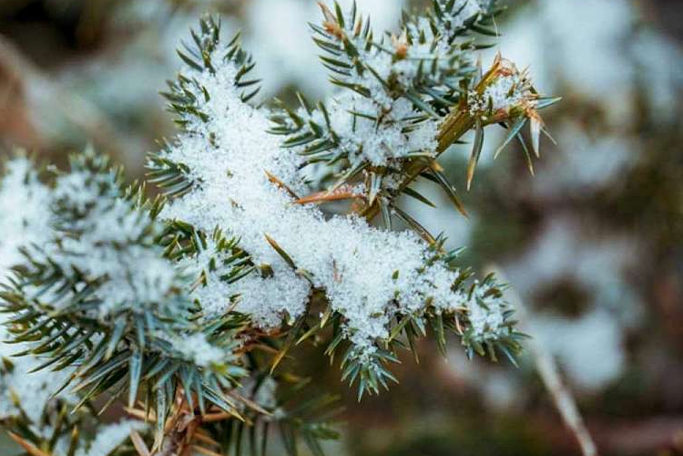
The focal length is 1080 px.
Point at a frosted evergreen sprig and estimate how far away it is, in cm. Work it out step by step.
Location: (301, 236)
Endpoints: (168, 97), (493, 357)
Apparent size = sqrt((493 - 168)**2 + (357 - 97)**2) = 416 px
True size ~ 9.0 cm
Depth = focal length * true size / apparent size = 1080 * 9.0 / 416 = 23.4 cm
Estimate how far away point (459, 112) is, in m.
0.227
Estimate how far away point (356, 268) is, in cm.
23.0
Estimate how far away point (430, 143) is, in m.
0.230
